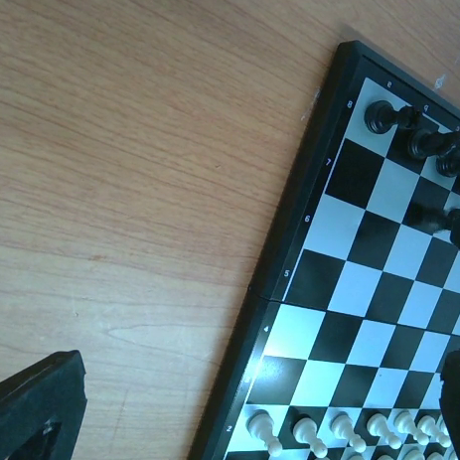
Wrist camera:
How far is it, along the gripper's heading, from the fingertips to the board at 362,297 (inches)? Leave out the unit.
Answer:
5.2
If the gripper moves 3.8 inches in the direction it points, is it still short of the black pawn at 426,144, or not?
Answer:
Yes.
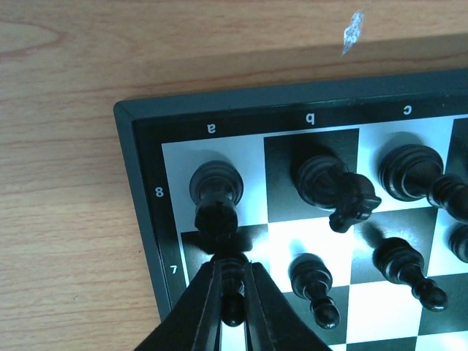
How far is it, along the gripper's heading, from the fingertips to the black pawn at 311,278 (inches)? Leave out the unit.
Answer:
0.3
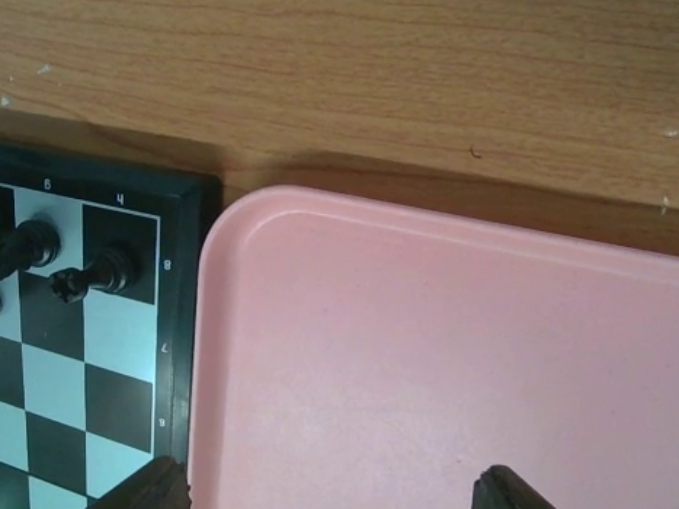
How far is it, along the gripper's heading, from the fingertips to the board at 3,422 (inches)? Leave out the unit.
Answer:
4.9
